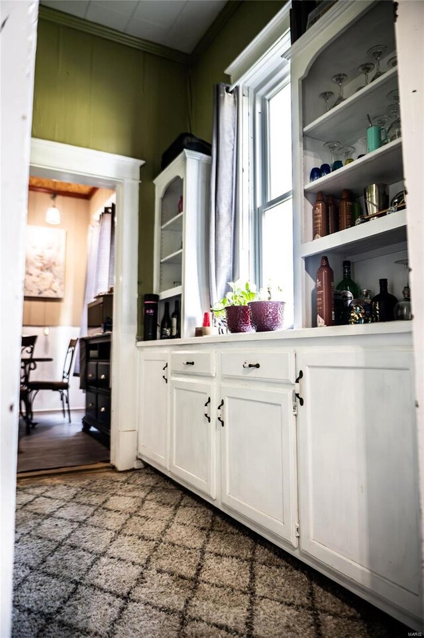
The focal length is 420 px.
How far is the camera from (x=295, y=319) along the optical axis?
1758 millimetres

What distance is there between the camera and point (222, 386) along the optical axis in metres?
1.97

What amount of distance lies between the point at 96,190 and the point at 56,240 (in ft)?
3.03

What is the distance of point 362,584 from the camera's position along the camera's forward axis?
1220mm

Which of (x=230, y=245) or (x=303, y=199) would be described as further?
(x=230, y=245)

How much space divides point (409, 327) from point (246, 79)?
7.27ft

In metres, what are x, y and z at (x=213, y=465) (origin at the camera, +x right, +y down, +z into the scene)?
(0.01, 0.69, 1.99)

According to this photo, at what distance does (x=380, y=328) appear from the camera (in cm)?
120

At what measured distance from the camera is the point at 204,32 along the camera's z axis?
129 inches

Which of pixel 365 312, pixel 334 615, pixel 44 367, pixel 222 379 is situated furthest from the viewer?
pixel 44 367

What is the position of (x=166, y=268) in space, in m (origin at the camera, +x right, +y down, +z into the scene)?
(-0.35, -0.38, 3.24)

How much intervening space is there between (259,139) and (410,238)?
2112mm

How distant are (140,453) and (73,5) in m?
3.22

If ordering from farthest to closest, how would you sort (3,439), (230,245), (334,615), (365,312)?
(230,245)
(365,312)
(334,615)
(3,439)

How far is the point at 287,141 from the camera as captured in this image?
2572mm

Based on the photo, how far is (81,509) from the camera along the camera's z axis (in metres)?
2.16

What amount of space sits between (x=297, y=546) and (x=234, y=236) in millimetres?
1798

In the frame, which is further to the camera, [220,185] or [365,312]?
[220,185]

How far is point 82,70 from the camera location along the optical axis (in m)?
3.16

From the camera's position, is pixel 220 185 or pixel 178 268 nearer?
pixel 220 185

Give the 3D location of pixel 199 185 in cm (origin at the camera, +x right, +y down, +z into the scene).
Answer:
(-8, -90, 287)

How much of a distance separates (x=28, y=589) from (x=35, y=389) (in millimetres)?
3715

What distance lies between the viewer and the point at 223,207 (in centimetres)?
262
